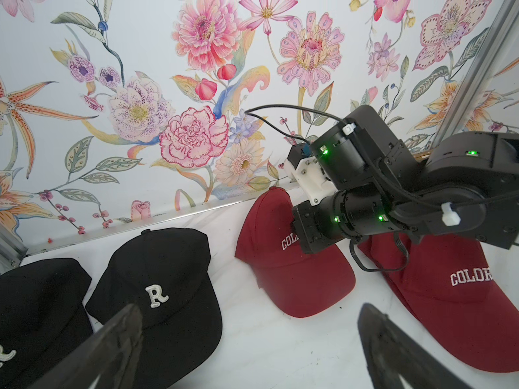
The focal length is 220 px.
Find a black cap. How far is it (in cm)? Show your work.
Pixel: (155, 274)
Opposite edges: (128, 241), (198, 365)
Span in pixels = sqrt((198 - 128)**2 + (365 - 241)**2) = 142 px
True span ~ 20.4 cm
Depth = focal length * true span / span in pixels = 220 * 20.4 / 142 = 31.6 cm
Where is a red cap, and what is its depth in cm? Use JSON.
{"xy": [304, 282], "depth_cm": 36.0}
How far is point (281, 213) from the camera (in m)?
0.39
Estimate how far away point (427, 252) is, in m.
0.34
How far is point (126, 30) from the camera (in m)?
0.36
